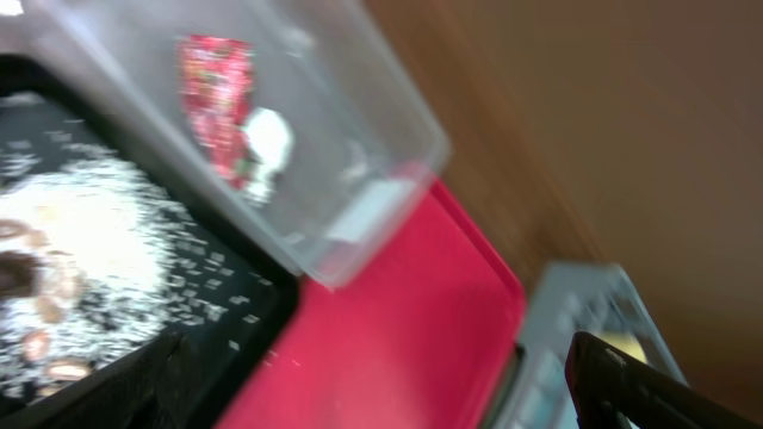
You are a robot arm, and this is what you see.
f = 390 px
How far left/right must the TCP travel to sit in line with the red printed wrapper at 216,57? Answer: left by 143mm
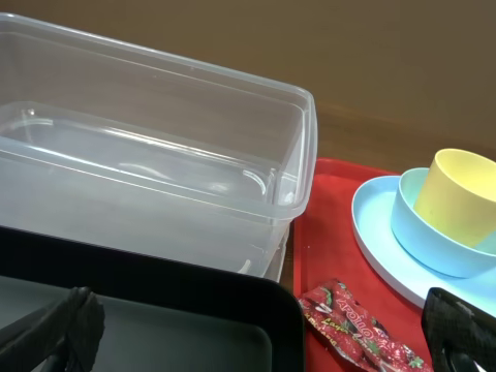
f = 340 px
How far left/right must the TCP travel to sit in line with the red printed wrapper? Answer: right by 66mm
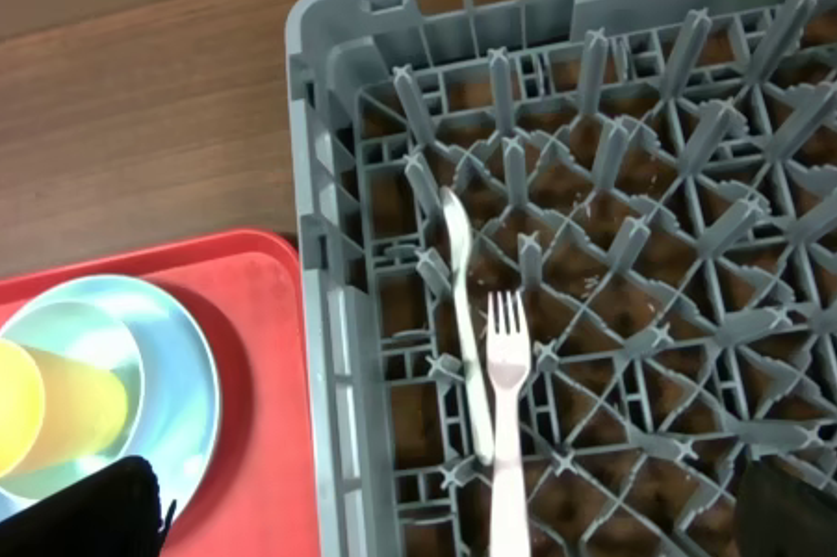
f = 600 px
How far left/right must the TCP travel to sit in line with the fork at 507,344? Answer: right by 33mm
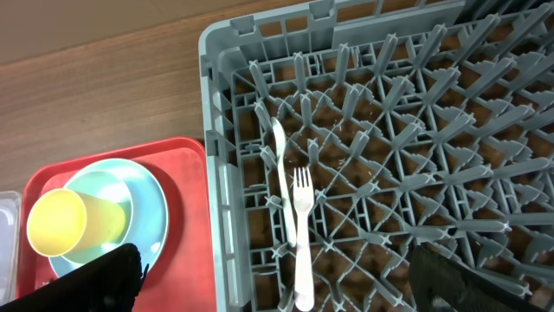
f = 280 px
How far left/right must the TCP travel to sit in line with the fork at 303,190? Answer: right by 33mm
